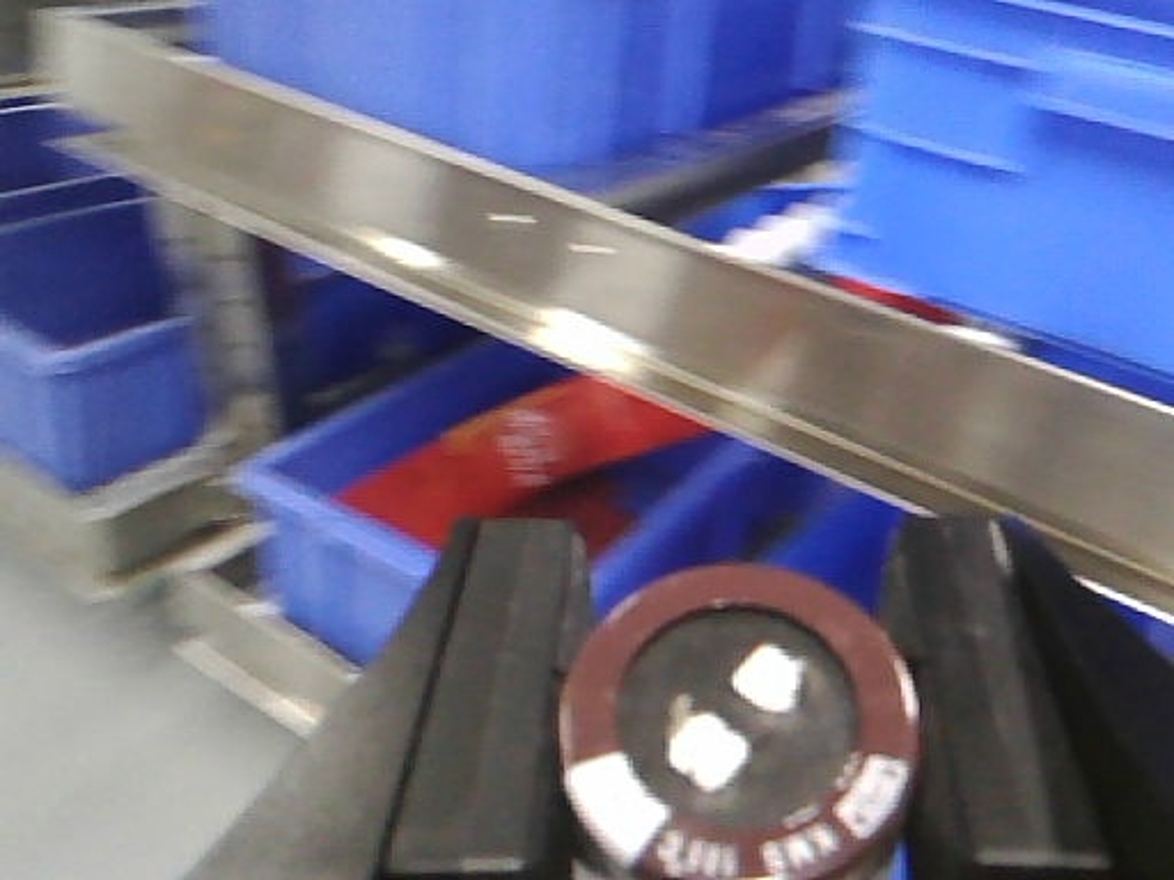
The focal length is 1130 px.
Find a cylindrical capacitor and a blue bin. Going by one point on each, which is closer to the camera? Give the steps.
Cylindrical capacitor: at (741, 718), depth: about 9.3 cm
Blue bin: at (324, 548), depth: about 102.7 cm
Depths: 9.3 < 102.7
Answer: cylindrical capacitor
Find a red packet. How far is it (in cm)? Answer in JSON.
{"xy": [539, 457], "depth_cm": 114.1}
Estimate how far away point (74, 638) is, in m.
1.35
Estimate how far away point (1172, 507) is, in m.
0.50
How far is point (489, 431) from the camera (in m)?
1.14
